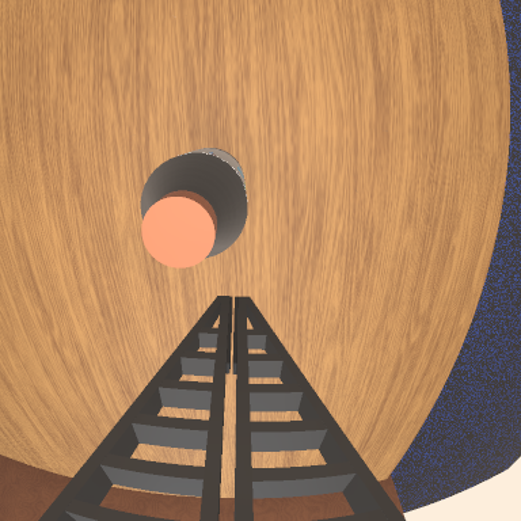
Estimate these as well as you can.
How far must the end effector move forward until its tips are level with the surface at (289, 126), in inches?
Approximately 5.7 in.
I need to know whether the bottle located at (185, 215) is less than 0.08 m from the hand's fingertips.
yes
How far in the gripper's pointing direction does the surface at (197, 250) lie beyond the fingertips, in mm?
Estimated 6 mm.
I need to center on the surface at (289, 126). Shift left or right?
That's right.
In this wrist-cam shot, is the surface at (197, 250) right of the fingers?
no
